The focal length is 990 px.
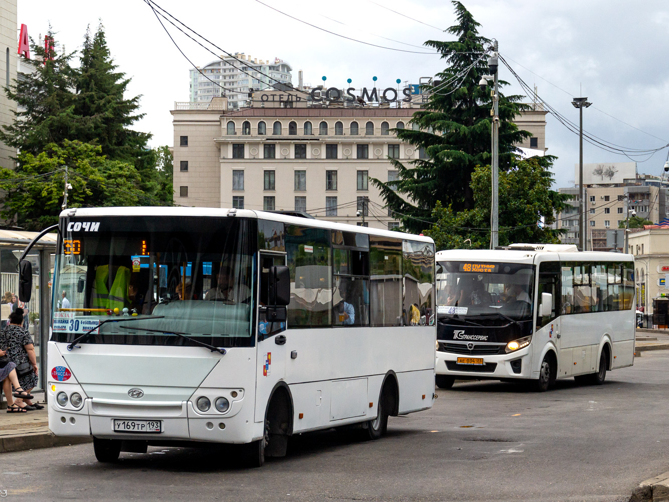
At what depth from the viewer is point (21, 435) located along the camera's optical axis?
11929mm

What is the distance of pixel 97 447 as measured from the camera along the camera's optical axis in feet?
35.2

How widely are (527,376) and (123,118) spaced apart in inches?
2182

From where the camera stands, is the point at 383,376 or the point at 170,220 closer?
the point at 170,220

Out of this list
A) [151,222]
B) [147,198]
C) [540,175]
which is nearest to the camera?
[151,222]

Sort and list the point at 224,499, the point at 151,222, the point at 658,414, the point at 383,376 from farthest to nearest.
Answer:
1. the point at 658,414
2. the point at 383,376
3. the point at 151,222
4. the point at 224,499

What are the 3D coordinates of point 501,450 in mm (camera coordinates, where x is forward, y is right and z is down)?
(12240, 2072, 2467)

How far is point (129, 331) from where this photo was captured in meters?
9.92

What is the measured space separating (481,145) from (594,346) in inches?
931

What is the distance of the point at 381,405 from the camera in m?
13.9

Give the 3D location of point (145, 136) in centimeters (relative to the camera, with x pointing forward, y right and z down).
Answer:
(7322, -1403, -853)

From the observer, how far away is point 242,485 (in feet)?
30.8

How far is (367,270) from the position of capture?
517 inches

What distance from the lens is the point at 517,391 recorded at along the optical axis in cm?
2240

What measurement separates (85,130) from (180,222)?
202 ft

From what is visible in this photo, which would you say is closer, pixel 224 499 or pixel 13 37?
pixel 224 499

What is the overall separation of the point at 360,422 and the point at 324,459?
2.00m

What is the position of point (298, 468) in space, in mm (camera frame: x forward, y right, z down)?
(10592, -383, 2337)

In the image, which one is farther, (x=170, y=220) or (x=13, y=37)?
(x=13, y=37)

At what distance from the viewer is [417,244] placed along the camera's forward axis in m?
15.2

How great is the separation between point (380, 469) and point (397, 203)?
38.0m

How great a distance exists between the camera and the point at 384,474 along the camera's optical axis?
33.6ft

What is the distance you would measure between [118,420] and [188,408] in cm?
76
